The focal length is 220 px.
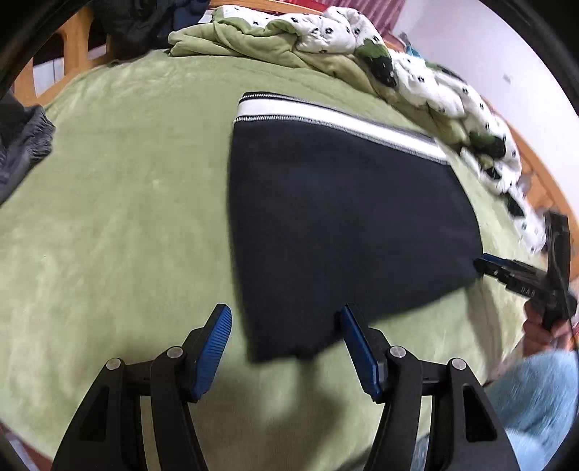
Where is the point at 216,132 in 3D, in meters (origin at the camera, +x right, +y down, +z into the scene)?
(-0.087, -0.150, 0.241)

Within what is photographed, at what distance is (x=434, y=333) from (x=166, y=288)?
0.798 feet

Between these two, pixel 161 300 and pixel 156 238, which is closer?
pixel 161 300

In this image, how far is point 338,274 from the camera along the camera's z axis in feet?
0.51

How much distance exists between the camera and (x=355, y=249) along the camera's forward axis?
0.17 metres

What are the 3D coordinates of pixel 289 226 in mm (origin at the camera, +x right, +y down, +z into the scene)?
(2, -19, 166)

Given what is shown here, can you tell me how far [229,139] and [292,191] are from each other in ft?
0.41

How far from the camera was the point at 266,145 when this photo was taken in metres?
0.20

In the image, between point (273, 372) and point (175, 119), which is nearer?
point (273, 372)

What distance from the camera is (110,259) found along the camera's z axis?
0.13 meters

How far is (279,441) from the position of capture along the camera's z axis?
104 mm

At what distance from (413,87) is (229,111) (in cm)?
63.9

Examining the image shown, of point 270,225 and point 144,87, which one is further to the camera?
point 144,87

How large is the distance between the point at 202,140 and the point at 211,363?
0.785 feet

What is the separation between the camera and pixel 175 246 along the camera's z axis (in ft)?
0.50

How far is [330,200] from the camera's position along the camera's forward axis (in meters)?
0.19

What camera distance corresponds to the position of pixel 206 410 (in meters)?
0.10

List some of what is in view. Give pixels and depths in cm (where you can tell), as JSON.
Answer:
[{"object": "green blanket", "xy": [119, 203], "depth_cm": 15.6}, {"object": "rumpled white spotted quilt", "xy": [434, 83]}]
